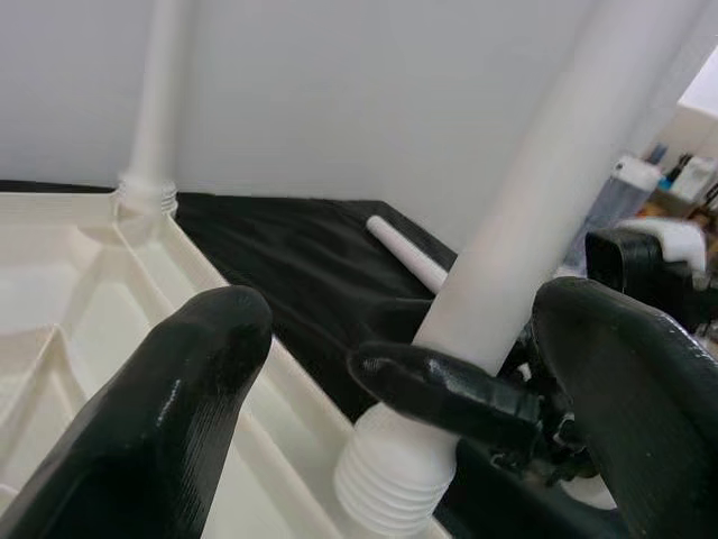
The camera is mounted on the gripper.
Tell me how far it is between the point at [192, 374] and the point at [123, 383]. (Unit: inches)
0.3 inches
Give me the range from the camera to the point at [192, 374]. (Unit: inches)
2.6 inches
Work out how much farther the point at [314, 302] lies from the camera than the point at [586, 308] does. (Unit: inches)
17.4 inches
dist the point at [671, 422] to the point at [637, 318], in inches?
0.7 inches
what depth is the point at [123, 383] at
(Unit: inches)
2.4 inches
